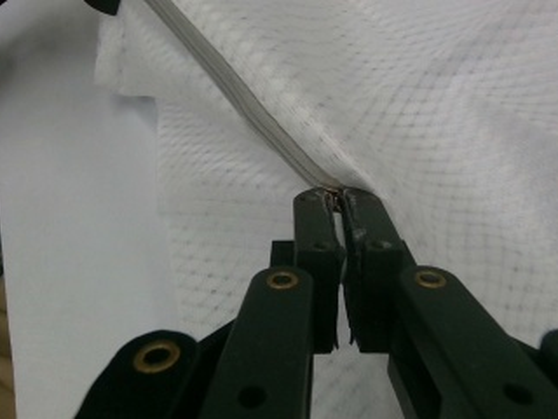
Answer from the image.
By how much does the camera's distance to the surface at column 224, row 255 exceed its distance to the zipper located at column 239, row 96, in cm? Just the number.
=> 3.7
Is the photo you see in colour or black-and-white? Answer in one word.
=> Colour
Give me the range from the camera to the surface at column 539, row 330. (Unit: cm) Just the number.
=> 10.8
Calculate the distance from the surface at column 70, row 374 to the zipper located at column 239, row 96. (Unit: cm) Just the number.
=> 14.0
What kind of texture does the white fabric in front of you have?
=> It has a fine grid-like pattern of small squares or diamonds.
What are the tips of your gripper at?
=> They are at the end of a grey zipper-like strip on the white fabric.
